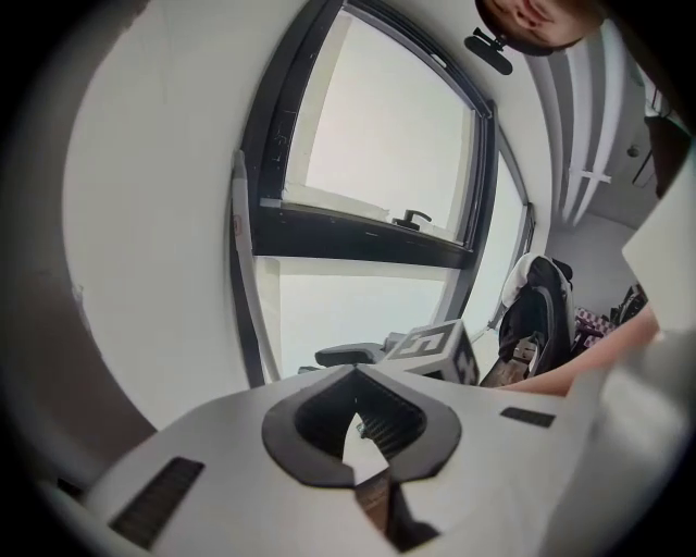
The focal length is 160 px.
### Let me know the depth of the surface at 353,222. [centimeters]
36.1

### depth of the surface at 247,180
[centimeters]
20.2

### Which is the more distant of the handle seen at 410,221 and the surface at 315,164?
handle seen at 410,221

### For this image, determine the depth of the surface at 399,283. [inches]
23.3

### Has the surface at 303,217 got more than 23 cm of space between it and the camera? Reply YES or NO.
YES

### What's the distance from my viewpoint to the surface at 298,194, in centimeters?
34.8

